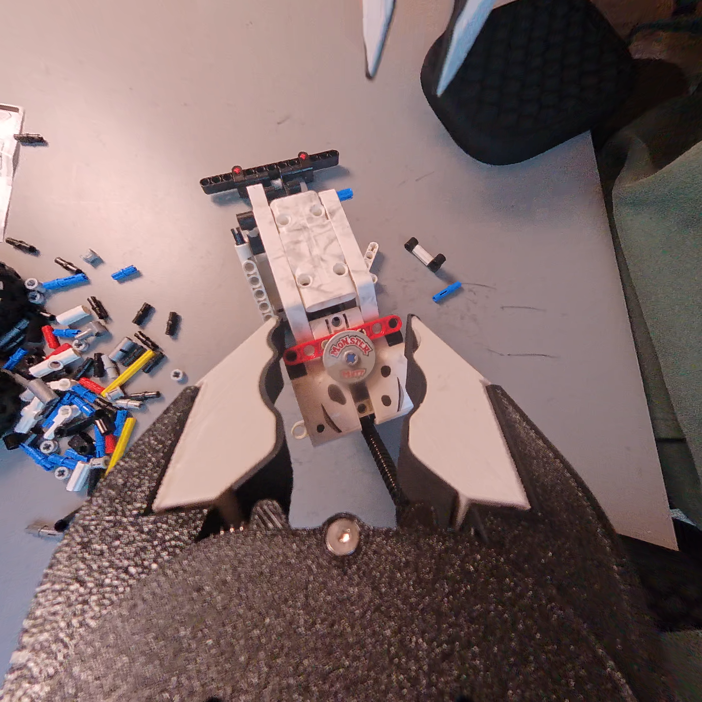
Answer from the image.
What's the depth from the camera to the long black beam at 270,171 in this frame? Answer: 21.2 centimeters.
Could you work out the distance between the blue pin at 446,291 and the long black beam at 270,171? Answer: 15.5 centimeters.
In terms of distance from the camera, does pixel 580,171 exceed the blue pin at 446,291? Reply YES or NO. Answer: YES.
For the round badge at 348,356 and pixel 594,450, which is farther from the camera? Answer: Pixel 594,450.
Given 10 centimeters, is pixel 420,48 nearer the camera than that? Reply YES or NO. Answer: NO.
